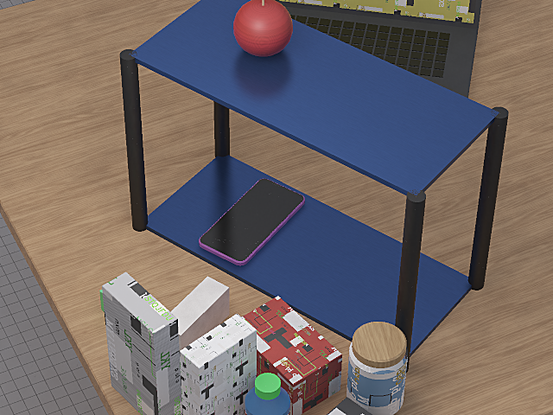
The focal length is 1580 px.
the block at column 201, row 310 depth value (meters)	2.0
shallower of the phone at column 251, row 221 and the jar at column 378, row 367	jar
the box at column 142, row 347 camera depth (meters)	1.8
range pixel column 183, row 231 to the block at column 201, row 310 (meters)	0.2
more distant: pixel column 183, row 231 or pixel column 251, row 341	pixel column 183, row 231
